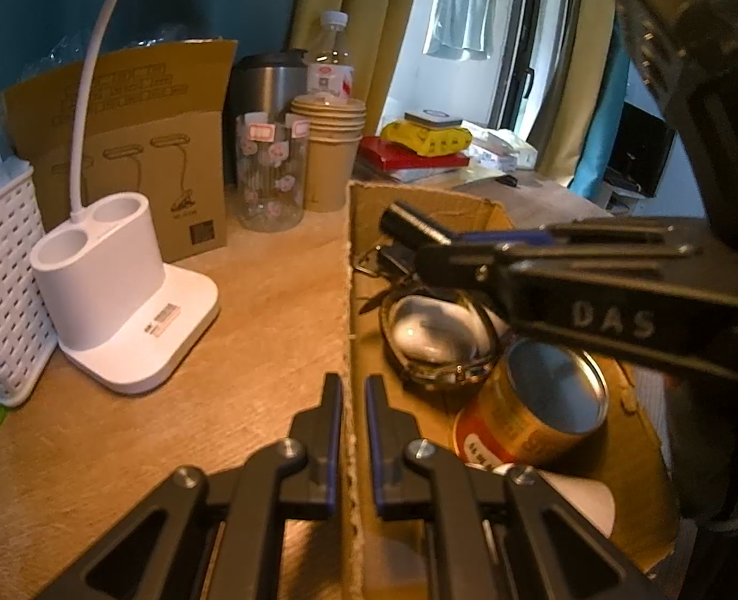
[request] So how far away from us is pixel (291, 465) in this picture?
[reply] 2.8 inches
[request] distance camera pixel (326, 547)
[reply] 4.4 inches
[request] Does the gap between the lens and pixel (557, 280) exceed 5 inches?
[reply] no
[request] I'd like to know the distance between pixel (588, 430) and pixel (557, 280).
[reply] 2.9 inches
